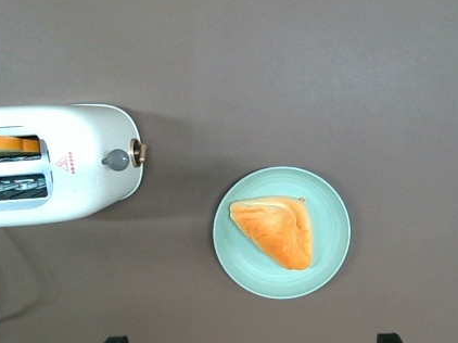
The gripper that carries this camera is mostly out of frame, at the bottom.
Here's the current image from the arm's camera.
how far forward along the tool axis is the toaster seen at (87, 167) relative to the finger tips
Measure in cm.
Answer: Approx. 29.9 centimeters.
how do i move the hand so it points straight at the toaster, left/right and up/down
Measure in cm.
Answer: Left by 20.3 centimeters; up by 3.7 centimeters.
